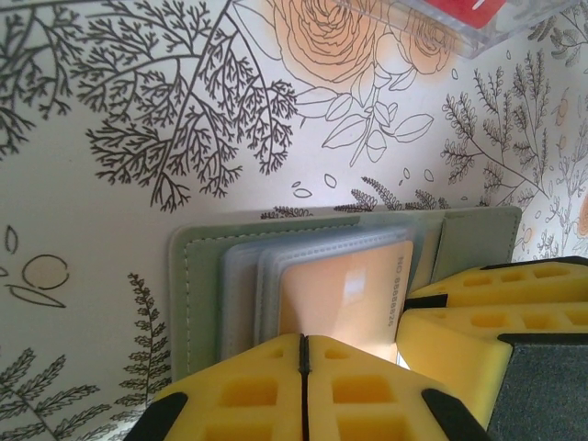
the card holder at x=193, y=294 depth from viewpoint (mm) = 88
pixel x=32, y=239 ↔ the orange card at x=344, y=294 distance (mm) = 75
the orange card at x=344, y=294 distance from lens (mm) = 103
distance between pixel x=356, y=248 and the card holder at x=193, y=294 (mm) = 46
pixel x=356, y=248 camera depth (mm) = 102
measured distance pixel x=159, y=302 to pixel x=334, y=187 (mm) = 57
